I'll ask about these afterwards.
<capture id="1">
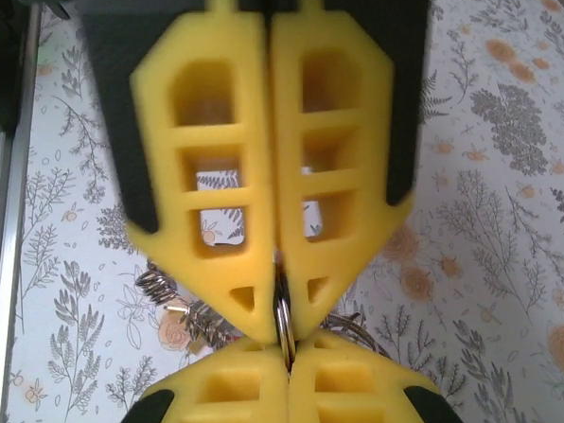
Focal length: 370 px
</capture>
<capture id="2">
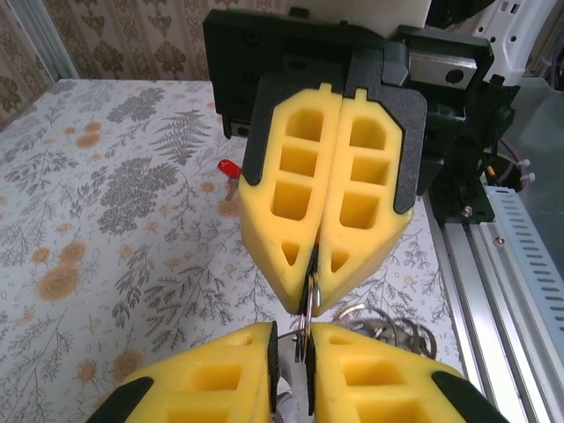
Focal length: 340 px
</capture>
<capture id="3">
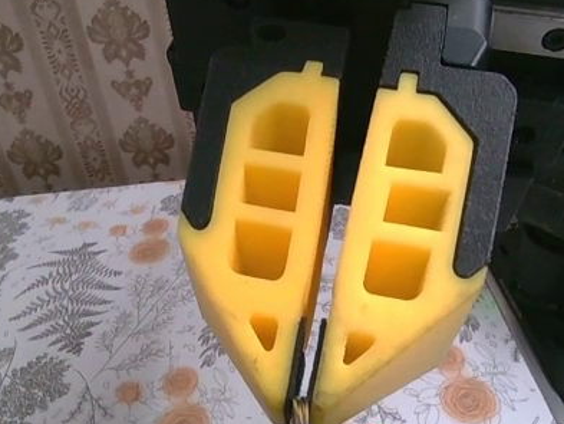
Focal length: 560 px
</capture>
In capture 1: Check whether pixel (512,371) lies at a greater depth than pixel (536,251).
No
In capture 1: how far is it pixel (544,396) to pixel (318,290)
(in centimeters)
I get 32.2 centimeters.
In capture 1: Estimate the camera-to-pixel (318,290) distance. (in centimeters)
It's roughly 7.5 centimeters from the lens.
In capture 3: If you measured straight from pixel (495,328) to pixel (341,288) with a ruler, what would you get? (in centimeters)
About 38.2 centimeters apart.
